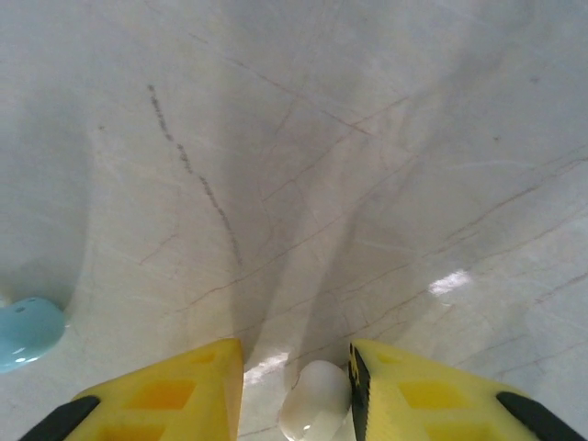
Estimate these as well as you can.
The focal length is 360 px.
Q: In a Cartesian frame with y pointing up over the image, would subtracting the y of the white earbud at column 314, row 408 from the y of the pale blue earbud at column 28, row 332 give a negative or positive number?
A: positive
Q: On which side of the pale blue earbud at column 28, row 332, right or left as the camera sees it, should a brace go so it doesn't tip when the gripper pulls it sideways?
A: right
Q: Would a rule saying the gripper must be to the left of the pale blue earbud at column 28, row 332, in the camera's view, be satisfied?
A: no
